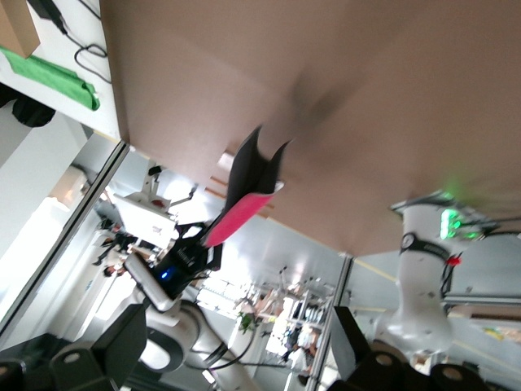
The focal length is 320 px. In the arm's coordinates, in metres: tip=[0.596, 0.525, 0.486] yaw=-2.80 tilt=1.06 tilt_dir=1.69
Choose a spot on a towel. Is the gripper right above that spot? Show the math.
Towel: pixel (245, 199)
Spot straight below the gripper: above the image
Error right in the image: about -0.089 m
Error up in the image: about -0.317 m
Image right, in the arm's axes = (cos(yaw), sin(yaw)) = (cos(-2.80), sin(-2.80)) = (-0.942, -0.335)
Image up, in the arm's axes = (-sin(yaw), cos(yaw)) = (0.335, -0.942)
Move = error right * image right + error up * image up = -0.089 * (-0.942, -0.335) + (-0.317) * (0.335, -0.942) = (-0.022, 0.328) m
Goal = tip + move = (0.596, 0.525) + (-0.022, 0.328) = (0.574, 0.853) m
Distance to move = sqrt((-0.022)^2 + 0.328^2) = 0.329 m
Lined up (within 0.02 m)? 0.329 >= 0.02, so no
